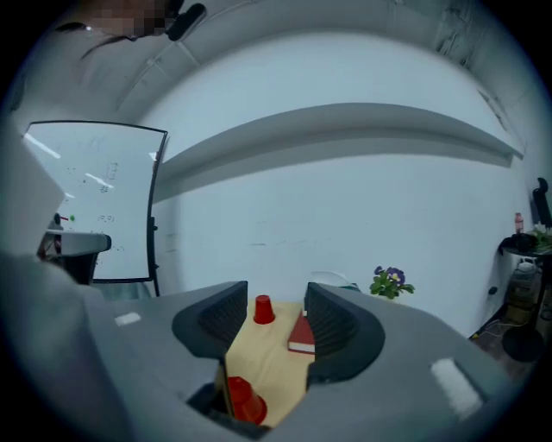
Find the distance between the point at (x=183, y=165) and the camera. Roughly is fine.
66 centimeters

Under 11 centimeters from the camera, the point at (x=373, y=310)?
yes

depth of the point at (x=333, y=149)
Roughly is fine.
52 centimeters

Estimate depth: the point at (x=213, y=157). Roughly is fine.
65 centimeters

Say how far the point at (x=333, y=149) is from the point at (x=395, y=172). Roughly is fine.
30 centimeters

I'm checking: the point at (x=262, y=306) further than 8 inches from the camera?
yes

